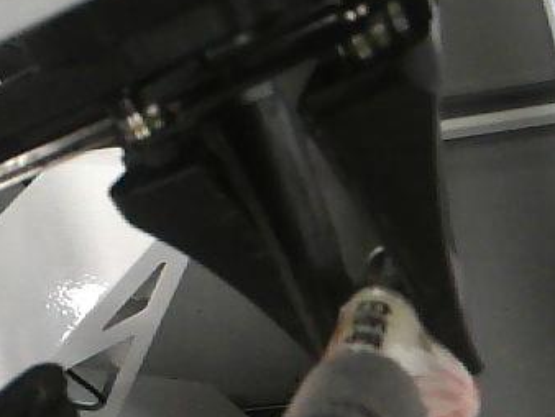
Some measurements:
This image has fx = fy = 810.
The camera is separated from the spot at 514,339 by 44.0 in.
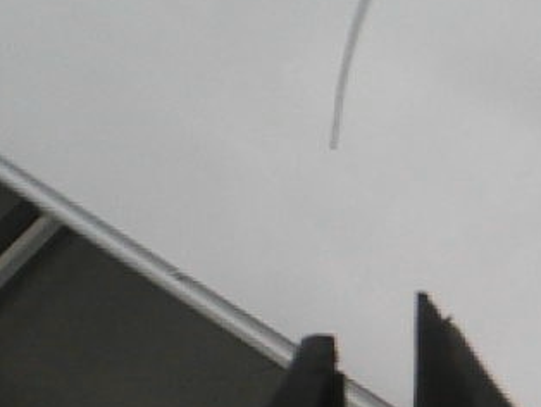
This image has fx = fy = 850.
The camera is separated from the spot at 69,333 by 51.5 in.
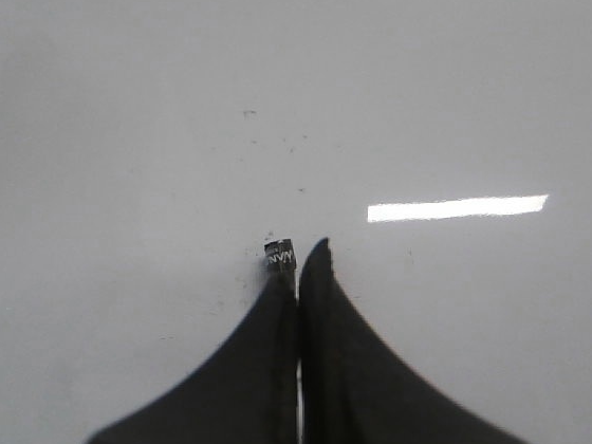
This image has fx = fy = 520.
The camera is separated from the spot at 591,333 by 14.2 in.
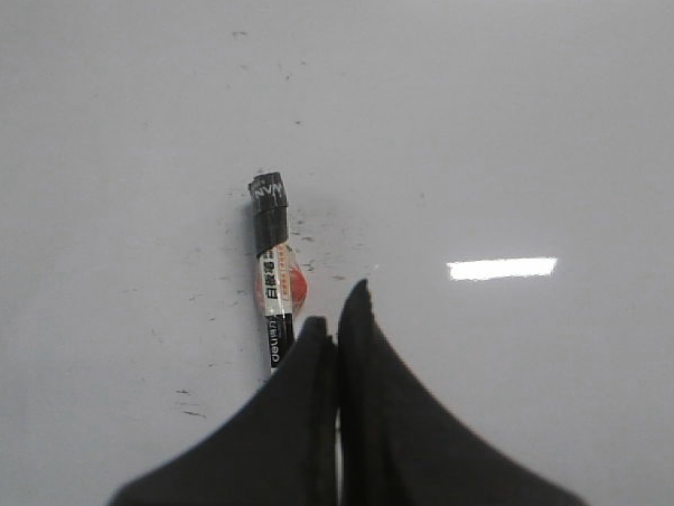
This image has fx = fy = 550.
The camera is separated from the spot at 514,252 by 13.2 in.
